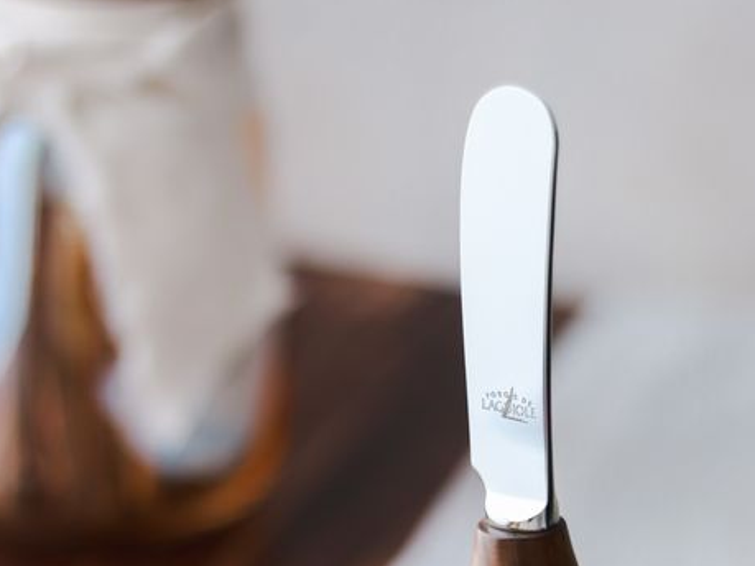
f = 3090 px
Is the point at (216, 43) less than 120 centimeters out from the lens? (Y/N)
Y
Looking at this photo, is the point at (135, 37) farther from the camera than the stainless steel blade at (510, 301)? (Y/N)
Y
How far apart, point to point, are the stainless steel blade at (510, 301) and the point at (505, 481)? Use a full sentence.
From the stainless steel blade at (510, 301) to the point at (505, 481) it is 2.9 centimeters.
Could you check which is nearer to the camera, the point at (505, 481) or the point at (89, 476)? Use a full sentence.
Comparing the point at (505, 481) and the point at (89, 476), the smaller distance from the camera belongs to the point at (505, 481).
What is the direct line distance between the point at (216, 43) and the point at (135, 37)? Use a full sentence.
The point at (135, 37) lies at a distance from the point at (216, 43) of about 2.4 centimeters.
